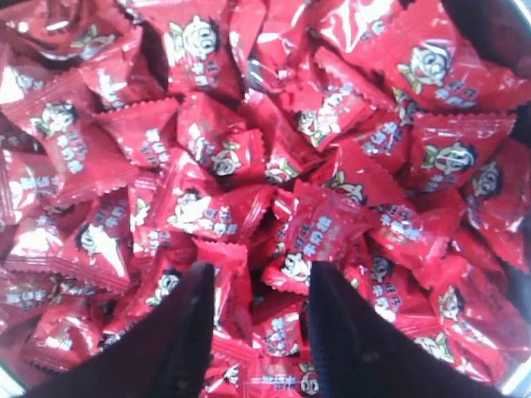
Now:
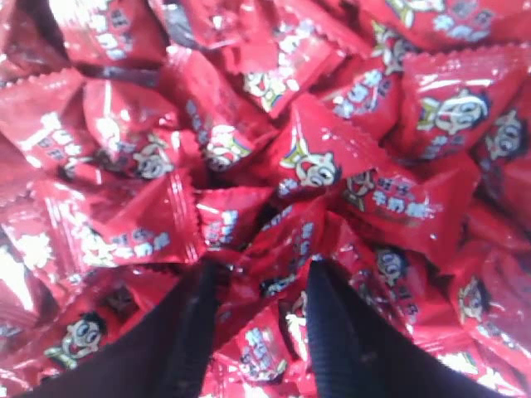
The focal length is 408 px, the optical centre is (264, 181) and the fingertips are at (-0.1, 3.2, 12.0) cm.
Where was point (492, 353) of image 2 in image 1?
[465, 348]
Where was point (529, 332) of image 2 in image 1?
[494, 330]
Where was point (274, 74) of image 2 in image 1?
[322, 120]
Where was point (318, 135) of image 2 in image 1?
[354, 170]
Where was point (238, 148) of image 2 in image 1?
[290, 171]
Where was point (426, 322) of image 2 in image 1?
[406, 311]
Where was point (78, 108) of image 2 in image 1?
[172, 127]
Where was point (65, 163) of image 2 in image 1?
[157, 167]
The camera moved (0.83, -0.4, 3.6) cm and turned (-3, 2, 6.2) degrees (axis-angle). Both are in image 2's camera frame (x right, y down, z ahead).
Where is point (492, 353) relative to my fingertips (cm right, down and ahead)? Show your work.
Same point in image 1: (465, 348)
Lens distortion: small
With the camera's turn undone = (465, 348) rotated by (3, -2, -6.2) degrees = (459, 300)
Parallax in y = 300 - 353 = -53 px
Pixels from centre = 300 - 181 = 119 px
Depth = (focal length * move down - pixels from centre * move ahead) / parallax = (408 * (-0.4) - 119 * 3.6) / (-53) = (-163.2 - 428.4) / (-53) = -591.6 / (-53) = 11.2 cm
Right of the camera = (x - centre x) * depth / focal length = (492 - 264) * 11.2 / 408 = 6.3 cm
Down from the camera = (y - centre y) * depth / focal length = (353 - 181) * 11.2 / 408 = 4.7 cm
From the fingertips = (right, down, depth) - fingertips = (6.3, 4.7, 11.2) - (-0.1, 3.2, 12.0) = (6.4, 1.5, -0.8) cm
Between the fingers? no
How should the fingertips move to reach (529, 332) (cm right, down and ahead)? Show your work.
Same point in image 1: (494, 330)
Lens distortion: small
With the camera's turn undone = (494, 330) rotated by (3, -2, -6.2) degrees = (485, 280)
Parallax in y = 280 - 332 = -52 px
Pixels from centre = 280 - 181 = 99 px
Depth = (focal length * move down - pixels from centre * move ahead) / parallax = (408 * (-0.4) - 99 * 3.6) / (-52) = (-163.2 - 356.4) / (-52) = -519.6 / (-52) = 10.0 cm
Right of the camera = (x - centre x) * depth / focal length = (529 - 264) * 10.0 / 408 = 6.5 cm
Down from the camera = (y - centre y) * depth / focal length = (332 - 181) * 10.0 / 408 = 3.7 cm
From the fingertips = (right, down, depth) - fingertips = (6.5, 3.7, 10.0) - (-0.1, 3.2, 12.0) = (6.6, 0.5, -2.0) cm
Between the fingers? no
